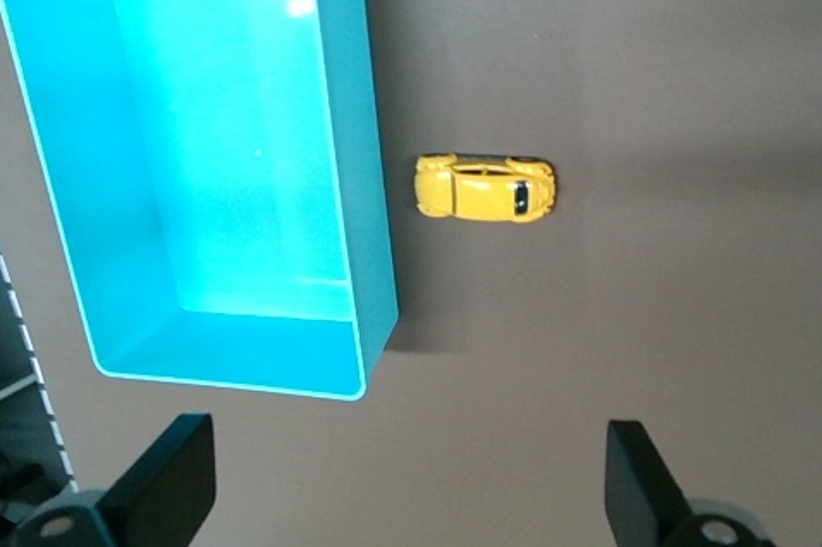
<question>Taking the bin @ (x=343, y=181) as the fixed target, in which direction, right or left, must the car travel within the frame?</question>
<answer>left</answer>
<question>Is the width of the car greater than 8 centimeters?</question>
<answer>no</answer>
